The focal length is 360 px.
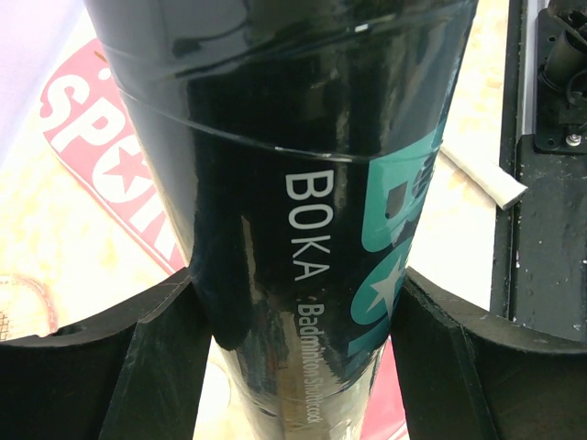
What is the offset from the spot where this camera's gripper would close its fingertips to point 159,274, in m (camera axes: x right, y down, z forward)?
(-0.170, 0.047, 0.285)

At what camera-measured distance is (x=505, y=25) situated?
1.482 ft

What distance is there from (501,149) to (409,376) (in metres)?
0.372

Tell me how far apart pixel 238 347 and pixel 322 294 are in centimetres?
3.9

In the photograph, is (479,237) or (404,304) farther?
(479,237)

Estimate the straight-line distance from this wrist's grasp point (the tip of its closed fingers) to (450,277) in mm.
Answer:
269

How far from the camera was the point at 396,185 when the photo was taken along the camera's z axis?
0.070 meters

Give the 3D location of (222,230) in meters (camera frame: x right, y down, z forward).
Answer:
(-0.016, 0.002, 0.074)

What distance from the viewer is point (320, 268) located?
7.9cm

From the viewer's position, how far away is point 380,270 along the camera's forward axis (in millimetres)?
86

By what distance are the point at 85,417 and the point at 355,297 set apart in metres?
0.060

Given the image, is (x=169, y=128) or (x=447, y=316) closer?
(x=169, y=128)

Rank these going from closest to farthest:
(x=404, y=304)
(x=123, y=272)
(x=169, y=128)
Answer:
(x=169, y=128), (x=404, y=304), (x=123, y=272)

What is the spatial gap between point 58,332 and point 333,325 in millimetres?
63

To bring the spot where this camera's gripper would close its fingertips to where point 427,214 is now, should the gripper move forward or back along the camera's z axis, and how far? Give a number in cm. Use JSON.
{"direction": "forward", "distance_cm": 24.3}

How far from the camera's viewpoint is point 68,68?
1.845ft

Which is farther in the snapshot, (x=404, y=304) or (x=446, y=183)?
(x=446, y=183)

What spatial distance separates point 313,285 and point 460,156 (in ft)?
1.212

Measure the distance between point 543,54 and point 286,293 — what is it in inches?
19.45

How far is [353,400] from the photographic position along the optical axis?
13.3cm

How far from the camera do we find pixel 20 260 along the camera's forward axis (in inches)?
19.19

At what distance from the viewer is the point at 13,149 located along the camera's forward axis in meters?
0.564

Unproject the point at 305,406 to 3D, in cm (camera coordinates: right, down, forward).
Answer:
(0.3, 6.6, 12.6)

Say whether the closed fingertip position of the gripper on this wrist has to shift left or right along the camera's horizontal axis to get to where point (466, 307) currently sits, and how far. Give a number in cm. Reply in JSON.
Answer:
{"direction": "right", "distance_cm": 4.2}

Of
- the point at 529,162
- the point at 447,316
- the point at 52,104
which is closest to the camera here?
the point at 447,316

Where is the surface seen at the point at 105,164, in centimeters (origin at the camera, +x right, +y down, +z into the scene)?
(-26.4, -7.7, 48.8)

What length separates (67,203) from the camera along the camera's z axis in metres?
0.504
